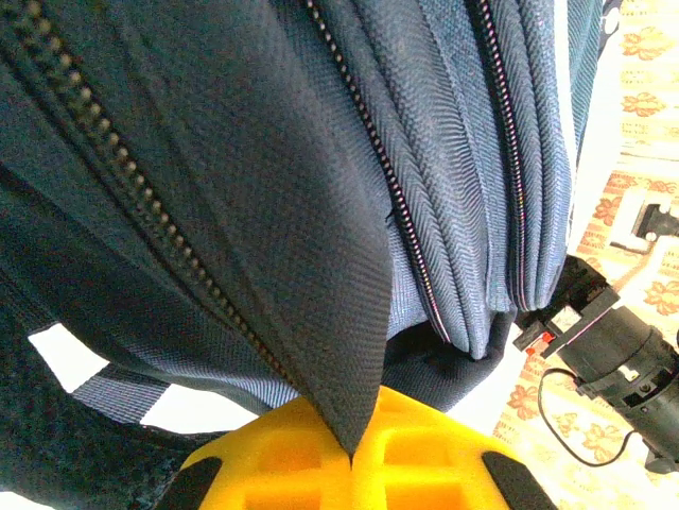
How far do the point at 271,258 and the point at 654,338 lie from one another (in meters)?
0.293

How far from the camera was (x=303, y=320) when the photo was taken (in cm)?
6.9

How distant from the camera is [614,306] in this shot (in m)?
0.255

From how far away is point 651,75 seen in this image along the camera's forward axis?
2.143ft

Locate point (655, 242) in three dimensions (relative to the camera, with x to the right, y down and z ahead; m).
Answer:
(0.192, -0.008, 0.252)

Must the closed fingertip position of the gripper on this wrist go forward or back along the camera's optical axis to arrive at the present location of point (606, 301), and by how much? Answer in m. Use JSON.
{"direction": "forward", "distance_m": 0.155}

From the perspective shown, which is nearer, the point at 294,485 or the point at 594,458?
the point at 294,485

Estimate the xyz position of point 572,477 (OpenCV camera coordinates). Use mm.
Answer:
(396, 383, 707)

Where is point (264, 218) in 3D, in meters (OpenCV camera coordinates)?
(-0.012, -0.006, 0.065)

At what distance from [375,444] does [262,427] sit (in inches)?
0.80

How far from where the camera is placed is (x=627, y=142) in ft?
2.701

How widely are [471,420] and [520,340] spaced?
1.376 feet

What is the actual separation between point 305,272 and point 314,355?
0.047 ft

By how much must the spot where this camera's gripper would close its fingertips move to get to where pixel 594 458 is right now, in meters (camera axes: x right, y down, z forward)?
(0.430, 0.313, 0.608)

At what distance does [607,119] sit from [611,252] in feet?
0.909

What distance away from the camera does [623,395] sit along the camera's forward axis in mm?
260

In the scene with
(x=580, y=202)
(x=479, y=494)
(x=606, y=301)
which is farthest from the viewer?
(x=580, y=202)

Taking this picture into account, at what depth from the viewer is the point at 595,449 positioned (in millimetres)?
705

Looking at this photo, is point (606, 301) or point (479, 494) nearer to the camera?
point (479, 494)

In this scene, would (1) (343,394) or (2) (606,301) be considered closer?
(1) (343,394)

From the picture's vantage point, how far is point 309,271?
6.8 cm

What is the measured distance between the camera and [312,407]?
7.8 cm

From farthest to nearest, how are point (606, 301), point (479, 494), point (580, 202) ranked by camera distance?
point (580, 202) → point (606, 301) → point (479, 494)

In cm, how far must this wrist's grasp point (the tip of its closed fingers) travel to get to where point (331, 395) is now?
2.6

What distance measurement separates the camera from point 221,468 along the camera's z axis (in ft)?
0.202

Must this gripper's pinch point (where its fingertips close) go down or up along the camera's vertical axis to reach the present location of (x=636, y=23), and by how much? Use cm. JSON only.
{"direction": "up", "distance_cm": 36.6}
